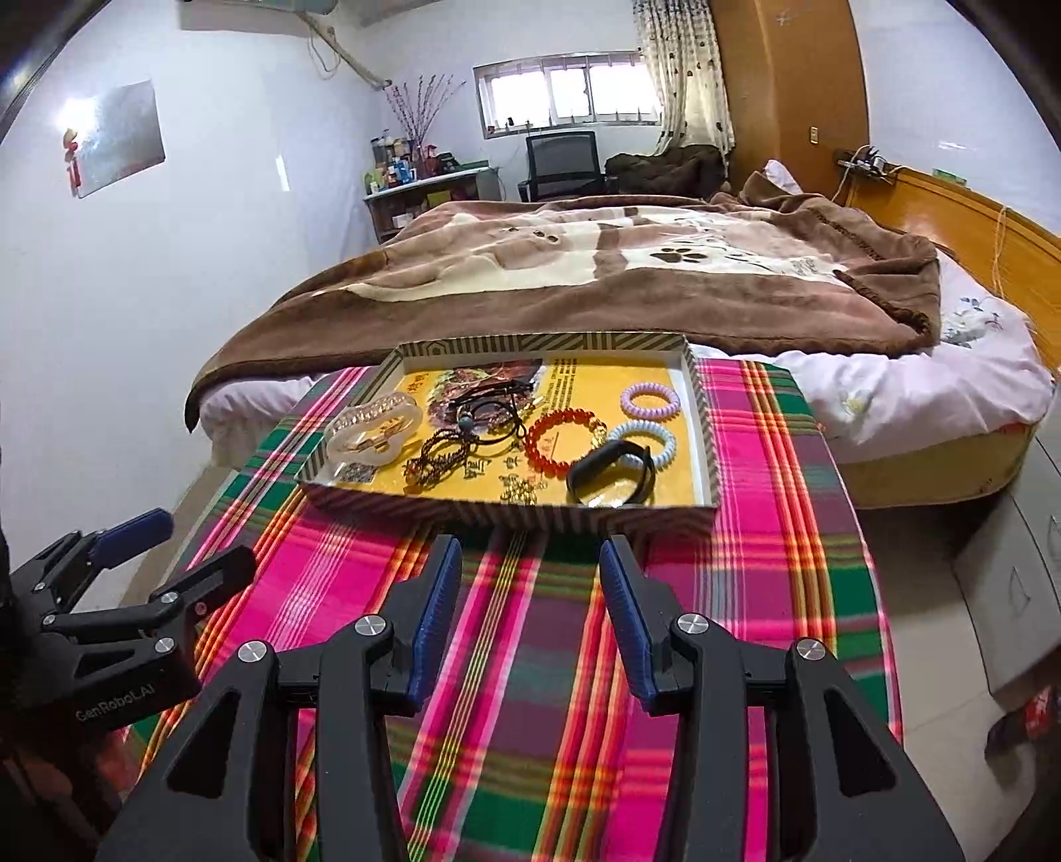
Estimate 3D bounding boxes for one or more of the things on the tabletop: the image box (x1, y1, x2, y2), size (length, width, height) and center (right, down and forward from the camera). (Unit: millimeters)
- shallow cardboard tray: [296, 332, 719, 536], [359, 245, 32], [-26, -16, 359] mm

